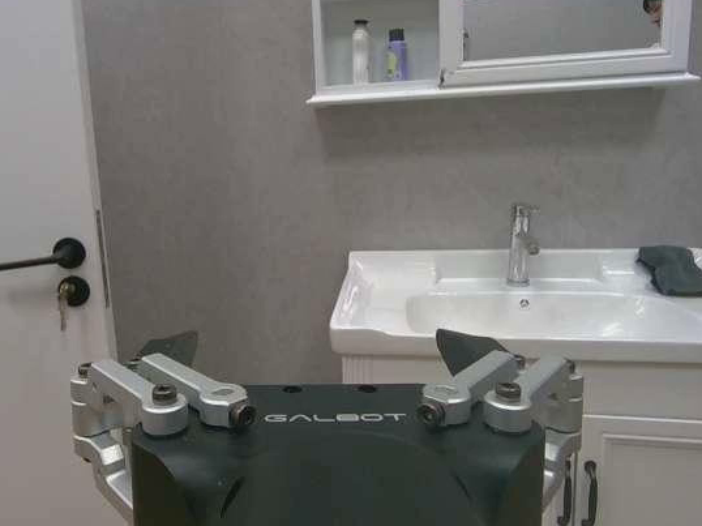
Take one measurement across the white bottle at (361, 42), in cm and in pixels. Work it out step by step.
True size ≈ 14.2 cm
Edges: (361, 20), (361, 84)
Size in pixels = 84 - 20 = 64 px
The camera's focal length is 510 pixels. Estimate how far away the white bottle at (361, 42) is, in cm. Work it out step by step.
Depth = focal length × true size / size in pixels = 510 × 14.2 / 64 = 113.2 cm
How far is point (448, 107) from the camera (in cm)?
119.2
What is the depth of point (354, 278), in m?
1.165
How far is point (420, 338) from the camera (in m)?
0.863
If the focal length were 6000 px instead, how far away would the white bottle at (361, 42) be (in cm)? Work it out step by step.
Depth = focal length × true size / size in pixels = 6000 × 14.2 / 64 = 1331.2 cm
